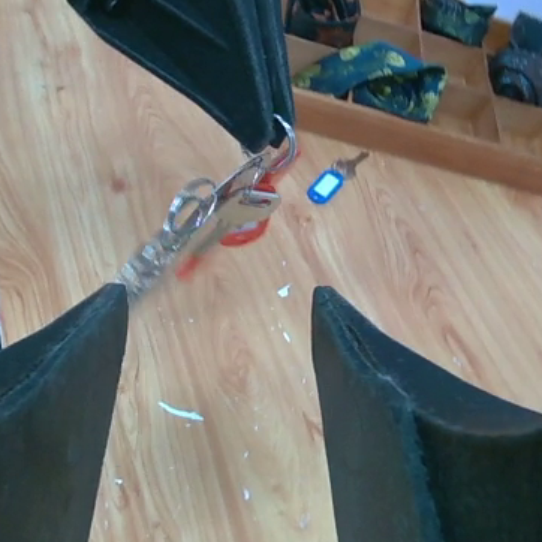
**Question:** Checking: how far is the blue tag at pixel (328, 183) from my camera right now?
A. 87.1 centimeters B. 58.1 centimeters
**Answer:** B

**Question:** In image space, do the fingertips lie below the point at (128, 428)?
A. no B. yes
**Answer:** A

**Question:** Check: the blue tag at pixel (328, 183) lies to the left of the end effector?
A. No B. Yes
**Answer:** A

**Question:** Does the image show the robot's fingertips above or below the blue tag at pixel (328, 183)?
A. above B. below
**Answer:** B

